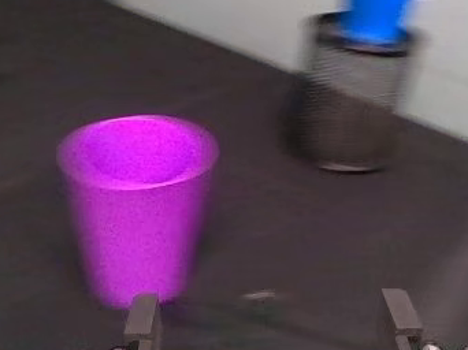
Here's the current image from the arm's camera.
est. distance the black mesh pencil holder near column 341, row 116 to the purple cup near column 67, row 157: 19.8 cm
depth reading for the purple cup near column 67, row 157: 38.8 cm
